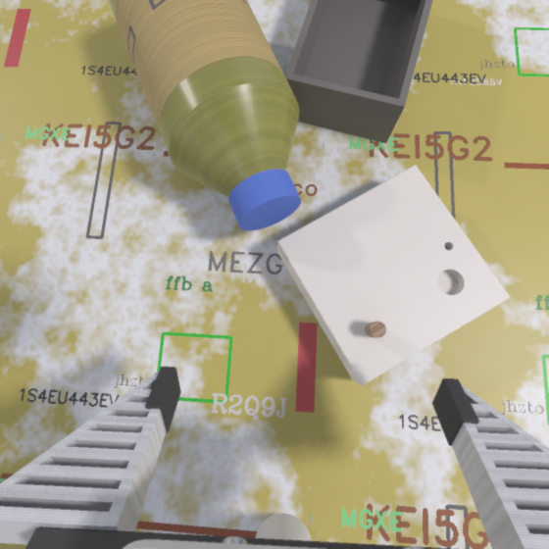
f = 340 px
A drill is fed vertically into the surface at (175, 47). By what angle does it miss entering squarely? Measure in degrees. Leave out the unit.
18
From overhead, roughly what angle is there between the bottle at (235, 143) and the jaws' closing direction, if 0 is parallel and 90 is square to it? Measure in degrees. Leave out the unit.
65
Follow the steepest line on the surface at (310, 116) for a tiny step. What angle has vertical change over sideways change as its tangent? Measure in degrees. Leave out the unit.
90
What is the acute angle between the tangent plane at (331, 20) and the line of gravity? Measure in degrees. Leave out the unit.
90
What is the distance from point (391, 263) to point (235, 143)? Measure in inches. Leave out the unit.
3
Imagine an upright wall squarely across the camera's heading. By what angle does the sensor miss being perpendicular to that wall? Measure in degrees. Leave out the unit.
11
